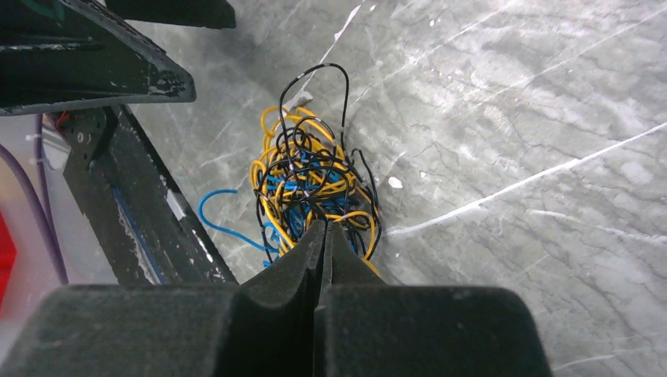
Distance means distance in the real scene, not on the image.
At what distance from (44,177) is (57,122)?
0.083 metres

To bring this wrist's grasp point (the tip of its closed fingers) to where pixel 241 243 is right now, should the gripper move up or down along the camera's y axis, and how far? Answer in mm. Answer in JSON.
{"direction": "down", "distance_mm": 21}

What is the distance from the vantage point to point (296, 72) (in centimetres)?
21.4

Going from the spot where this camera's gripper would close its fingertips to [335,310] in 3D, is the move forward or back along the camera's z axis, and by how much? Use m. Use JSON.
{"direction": "back", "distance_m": 0.118}

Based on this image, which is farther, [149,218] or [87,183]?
[87,183]

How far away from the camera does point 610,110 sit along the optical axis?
133 mm

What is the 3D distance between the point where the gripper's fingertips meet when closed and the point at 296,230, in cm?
3.5

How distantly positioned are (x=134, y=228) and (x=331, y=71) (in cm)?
23.6

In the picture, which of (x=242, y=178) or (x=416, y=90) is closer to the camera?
(x=416, y=90)

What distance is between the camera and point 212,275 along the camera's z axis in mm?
256

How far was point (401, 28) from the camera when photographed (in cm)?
17.8

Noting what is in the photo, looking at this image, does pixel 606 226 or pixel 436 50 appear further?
pixel 436 50

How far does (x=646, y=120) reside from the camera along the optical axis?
0.420 ft

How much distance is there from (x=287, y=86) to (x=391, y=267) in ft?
0.421

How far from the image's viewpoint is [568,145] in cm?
14.1

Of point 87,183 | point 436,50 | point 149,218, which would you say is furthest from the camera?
point 87,183

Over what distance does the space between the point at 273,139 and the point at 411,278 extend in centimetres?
12.1

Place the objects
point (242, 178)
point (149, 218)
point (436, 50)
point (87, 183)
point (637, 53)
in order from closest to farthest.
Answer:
point (637, 53), point (436, 50), point (242, 178), point (149, 218), point (87, 183)

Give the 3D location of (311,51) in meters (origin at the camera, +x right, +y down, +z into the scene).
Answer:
(-0.017, -0.083, 0.208)

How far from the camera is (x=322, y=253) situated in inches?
4.08

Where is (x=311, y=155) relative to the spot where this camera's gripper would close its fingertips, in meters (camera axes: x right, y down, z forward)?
(-0.009, -0.035, 0.029)

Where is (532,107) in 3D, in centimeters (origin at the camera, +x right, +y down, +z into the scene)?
(8.4, -3.5, 14.7)

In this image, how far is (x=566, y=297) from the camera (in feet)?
0.464

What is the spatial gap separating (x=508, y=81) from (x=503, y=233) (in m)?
0.069

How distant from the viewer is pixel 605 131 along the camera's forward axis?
5.29 inches

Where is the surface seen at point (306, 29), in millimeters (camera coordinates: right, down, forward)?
(-21, -97, 210)
